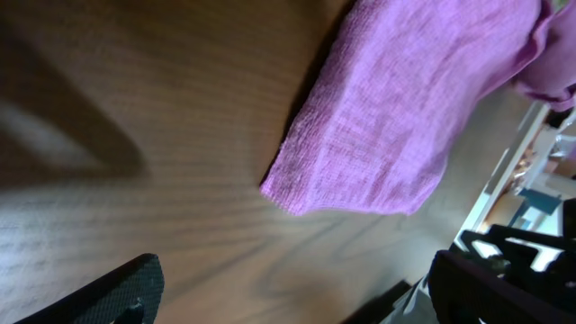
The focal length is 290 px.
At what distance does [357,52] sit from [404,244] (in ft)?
1.264

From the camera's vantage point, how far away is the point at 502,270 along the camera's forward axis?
307 millimetres

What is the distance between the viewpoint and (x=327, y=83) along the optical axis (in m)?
0.152

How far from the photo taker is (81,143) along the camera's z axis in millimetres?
93

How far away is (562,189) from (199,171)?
1.931m

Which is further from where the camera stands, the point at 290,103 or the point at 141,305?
the point at 290,103

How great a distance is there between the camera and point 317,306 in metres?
0.314

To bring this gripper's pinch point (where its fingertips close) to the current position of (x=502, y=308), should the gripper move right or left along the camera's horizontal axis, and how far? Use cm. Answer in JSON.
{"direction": "right", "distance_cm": 4.5}

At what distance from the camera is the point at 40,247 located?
0.099m

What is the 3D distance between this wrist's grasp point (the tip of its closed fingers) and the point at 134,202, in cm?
6.6

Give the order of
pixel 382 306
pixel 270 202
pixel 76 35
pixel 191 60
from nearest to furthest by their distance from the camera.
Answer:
pixel 76 35
pixel 191 60
pixel 270 202
pixel 382 306

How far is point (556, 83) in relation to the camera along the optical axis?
37.2 cm

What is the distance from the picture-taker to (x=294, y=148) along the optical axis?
159mm

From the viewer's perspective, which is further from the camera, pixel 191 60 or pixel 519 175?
pixel 519 175

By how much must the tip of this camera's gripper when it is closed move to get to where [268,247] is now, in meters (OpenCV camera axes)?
(-0.014, 0.024, 0.102)

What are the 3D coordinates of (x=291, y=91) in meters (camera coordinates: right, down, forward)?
(0.000, -0.036, 0.146)

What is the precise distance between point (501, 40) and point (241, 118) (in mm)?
278

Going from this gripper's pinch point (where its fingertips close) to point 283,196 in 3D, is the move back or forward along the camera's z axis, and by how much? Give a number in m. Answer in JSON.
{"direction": "forward", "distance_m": 0.070}

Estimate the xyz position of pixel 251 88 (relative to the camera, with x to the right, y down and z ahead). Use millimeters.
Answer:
(-17, -33, 129)

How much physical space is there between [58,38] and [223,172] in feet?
0.260

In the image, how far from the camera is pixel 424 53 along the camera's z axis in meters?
0.214

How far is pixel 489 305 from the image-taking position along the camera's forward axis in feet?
0.204

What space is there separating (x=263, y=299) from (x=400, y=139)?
0.173 meters

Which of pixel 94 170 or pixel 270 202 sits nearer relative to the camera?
pixel 94 170

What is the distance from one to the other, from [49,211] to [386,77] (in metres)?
0.188

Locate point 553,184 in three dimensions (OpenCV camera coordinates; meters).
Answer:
(1.341, 0.112, 1.470)

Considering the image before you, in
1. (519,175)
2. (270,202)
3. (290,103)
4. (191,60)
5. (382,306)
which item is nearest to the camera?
(191,60)
